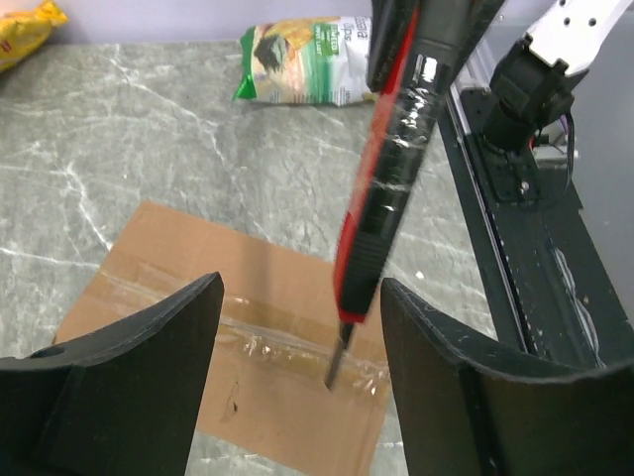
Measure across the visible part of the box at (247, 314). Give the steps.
Real size ≈ 15.7 cm
Edges: (201, 430), (275, 246)
Apparent size = √((275 − 201)² + (430 − 246)²) = 198 px
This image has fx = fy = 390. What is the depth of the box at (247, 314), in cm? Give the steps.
Depth = focal length × real size ÷ apparent size = 390 × 15.7 ÷ 198 = 30.9 cm
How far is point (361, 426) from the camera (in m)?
0.286
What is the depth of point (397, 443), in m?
0.374
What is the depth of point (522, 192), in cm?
49.6
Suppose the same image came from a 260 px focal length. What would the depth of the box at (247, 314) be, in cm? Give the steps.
Depth = focal length × real size ÷ apparent size = 260 × 15.7 ÷ 198 = 20.6 cm
